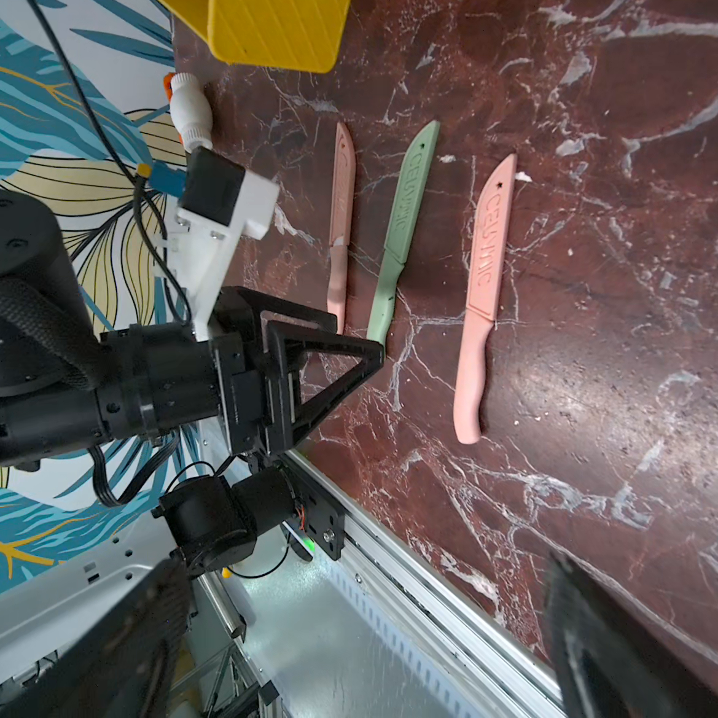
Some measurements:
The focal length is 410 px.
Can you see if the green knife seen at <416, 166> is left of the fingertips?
nope
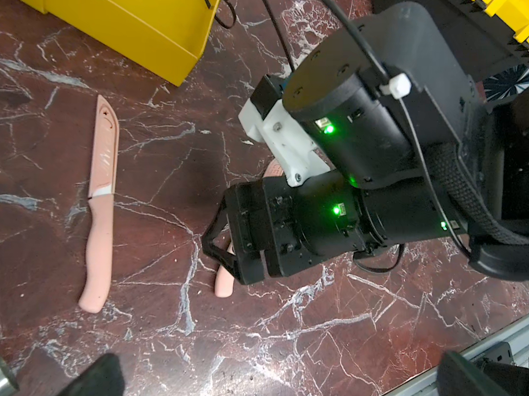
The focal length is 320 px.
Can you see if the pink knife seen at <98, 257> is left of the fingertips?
yep
